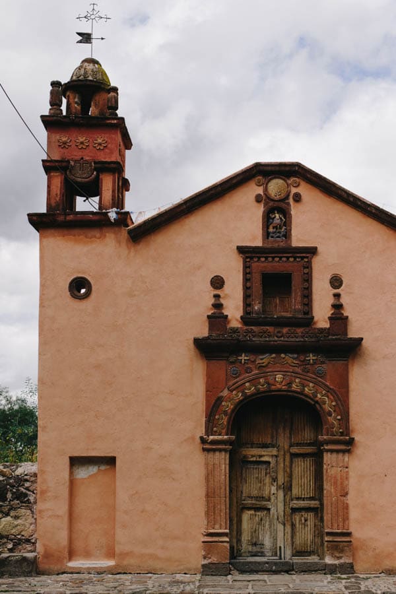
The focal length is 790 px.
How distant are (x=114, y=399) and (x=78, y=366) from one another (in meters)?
0.74

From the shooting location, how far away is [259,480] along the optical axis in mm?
11781

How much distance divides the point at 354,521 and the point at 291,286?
3547 mm

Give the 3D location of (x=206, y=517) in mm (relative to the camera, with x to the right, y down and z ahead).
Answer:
(129, 3187, 11352)

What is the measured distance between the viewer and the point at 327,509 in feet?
37.2

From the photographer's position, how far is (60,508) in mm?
11484

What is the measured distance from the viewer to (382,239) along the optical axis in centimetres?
1200

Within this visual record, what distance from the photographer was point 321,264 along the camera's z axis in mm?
11945

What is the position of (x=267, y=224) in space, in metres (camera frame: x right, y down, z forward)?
(1.07, -1.11, 12.13)

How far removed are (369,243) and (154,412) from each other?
4.15m

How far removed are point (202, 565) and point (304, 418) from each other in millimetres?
2612

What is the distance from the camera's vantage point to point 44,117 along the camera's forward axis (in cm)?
1250

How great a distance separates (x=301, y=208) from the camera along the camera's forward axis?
478 inches

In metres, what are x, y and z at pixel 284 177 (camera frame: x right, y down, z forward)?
(1.34, -1.85, 12.23)

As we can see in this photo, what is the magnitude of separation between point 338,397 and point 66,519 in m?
4.35

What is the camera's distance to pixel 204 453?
1152 centimetres

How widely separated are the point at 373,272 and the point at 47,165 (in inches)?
210

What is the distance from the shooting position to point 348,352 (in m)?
11.6
